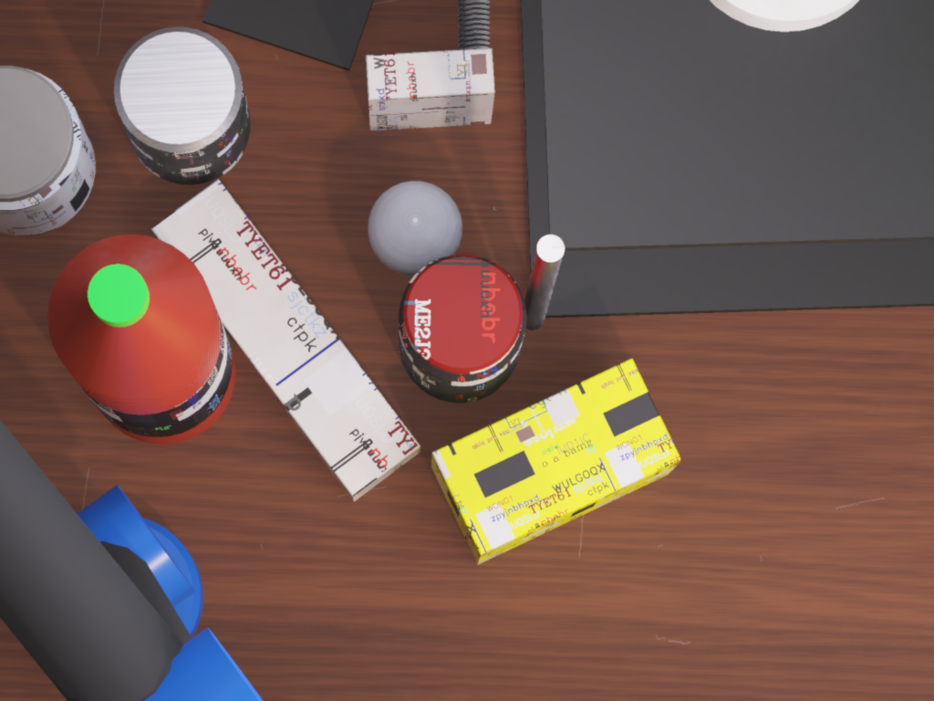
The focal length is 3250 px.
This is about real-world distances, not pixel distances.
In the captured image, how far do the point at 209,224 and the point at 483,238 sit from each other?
169mm

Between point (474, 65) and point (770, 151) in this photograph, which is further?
point (474, 65)

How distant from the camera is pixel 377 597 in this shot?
1.947m

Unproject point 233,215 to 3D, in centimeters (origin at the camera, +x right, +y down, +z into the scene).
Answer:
(-14.0, -8.0, 193.9)

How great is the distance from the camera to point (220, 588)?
194.6 cm

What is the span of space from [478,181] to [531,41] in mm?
91

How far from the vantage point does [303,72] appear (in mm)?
1989

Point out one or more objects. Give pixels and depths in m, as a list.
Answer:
- bottle (143, 338): 1.687 m
- box (555, 461): 1.874 m

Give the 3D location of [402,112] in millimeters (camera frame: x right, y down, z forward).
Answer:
(-38, -142, 1938)

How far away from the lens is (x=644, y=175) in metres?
1.724

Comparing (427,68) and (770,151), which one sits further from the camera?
(427,68)

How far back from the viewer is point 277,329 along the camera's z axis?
1931mm

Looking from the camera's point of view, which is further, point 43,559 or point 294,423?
point 294,423

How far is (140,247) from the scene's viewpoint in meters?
1.719

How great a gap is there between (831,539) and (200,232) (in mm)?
421

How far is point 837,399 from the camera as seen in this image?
196.8cm

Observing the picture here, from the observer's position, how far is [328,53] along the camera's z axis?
6.511 ft

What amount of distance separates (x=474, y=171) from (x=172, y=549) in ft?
0.971
